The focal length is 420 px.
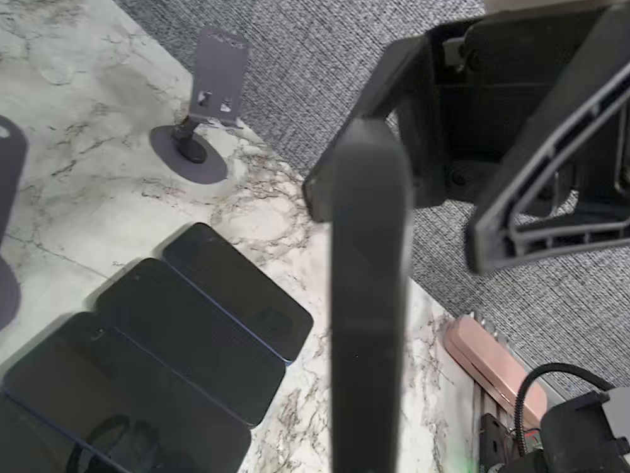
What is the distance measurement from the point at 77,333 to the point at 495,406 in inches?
19.27

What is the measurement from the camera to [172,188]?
17.55 inches

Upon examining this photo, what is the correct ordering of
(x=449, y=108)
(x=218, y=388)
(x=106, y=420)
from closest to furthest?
(x=449, y=108) < (x=106, y=420) < (x=218, y=388)

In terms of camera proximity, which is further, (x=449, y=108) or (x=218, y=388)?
(x=218, y=388)

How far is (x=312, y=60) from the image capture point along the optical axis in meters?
0.630

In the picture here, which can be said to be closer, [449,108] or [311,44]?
[449,108]

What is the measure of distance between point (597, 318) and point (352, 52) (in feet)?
1.735

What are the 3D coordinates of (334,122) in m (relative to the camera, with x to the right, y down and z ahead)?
(0.034, -0.153, 0.652)

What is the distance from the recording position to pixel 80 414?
0.253 m

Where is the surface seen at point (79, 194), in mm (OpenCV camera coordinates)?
(-193, -29, 375)

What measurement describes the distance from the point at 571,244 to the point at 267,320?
300 millimetres

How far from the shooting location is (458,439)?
0.445m

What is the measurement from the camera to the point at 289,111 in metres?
0.668

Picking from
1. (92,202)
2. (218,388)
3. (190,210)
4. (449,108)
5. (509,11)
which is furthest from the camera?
(190,210)

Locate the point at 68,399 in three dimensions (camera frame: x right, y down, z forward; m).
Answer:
(-0.146, 0.092, 0.255)

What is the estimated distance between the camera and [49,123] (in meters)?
0.409

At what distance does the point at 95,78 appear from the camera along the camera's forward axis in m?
0.487

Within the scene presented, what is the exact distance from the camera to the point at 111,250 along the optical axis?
0.355 meters

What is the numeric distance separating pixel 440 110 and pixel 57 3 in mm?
525

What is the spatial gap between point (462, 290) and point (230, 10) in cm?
52.2

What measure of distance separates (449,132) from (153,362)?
9.48 inches

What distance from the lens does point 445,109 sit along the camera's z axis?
18.6 cm

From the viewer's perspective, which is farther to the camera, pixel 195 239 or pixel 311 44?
pixel 311 44
